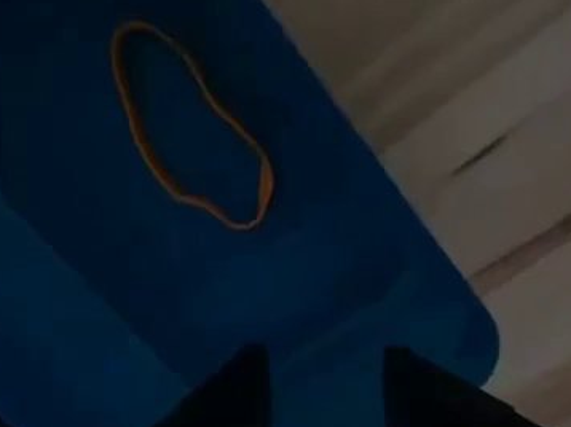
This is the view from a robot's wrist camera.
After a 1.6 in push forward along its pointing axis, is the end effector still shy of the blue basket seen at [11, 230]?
yes
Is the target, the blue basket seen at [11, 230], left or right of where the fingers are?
left
